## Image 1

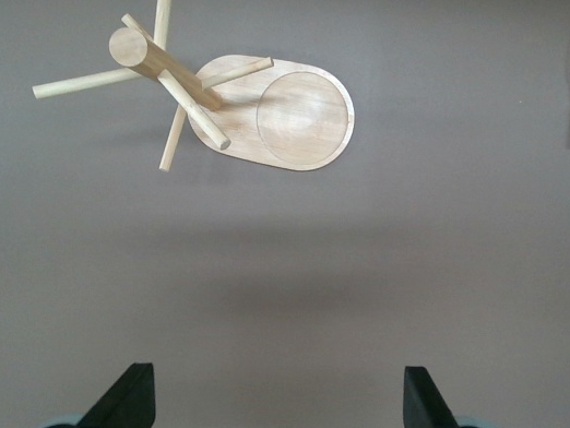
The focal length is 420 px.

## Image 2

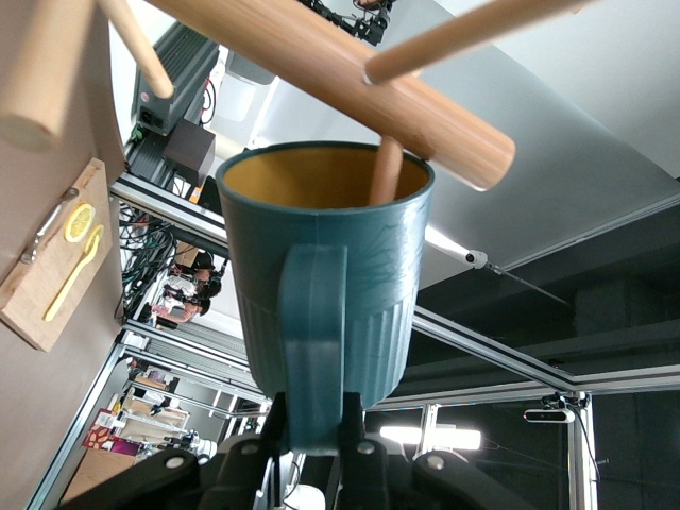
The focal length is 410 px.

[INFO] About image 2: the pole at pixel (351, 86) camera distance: 14.4 cm
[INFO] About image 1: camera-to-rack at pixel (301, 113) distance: 54.9 cm
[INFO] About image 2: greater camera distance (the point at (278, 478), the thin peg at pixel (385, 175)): The thin peg at pixel (385, 175)
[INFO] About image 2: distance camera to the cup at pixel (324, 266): 11.2 cm
